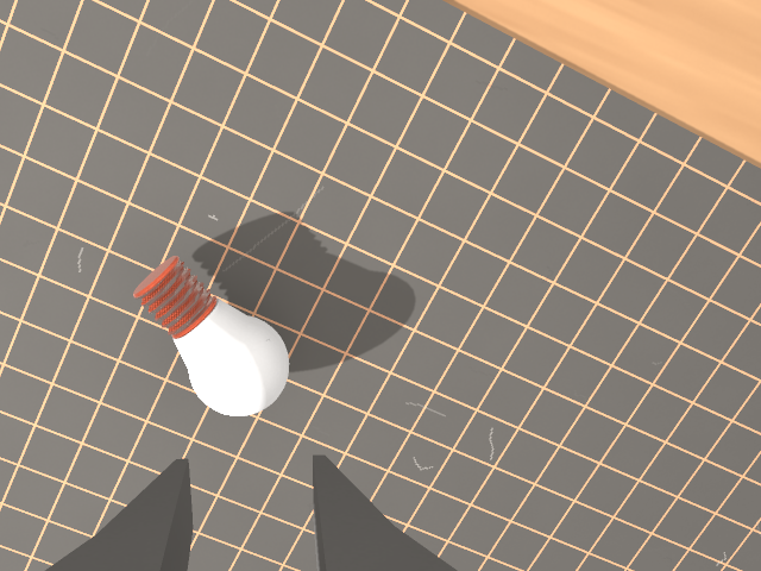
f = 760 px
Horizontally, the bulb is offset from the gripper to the left.
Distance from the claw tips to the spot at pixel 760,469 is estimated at one hundred ninety-six millimetres.
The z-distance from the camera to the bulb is two hundred three millimetres.
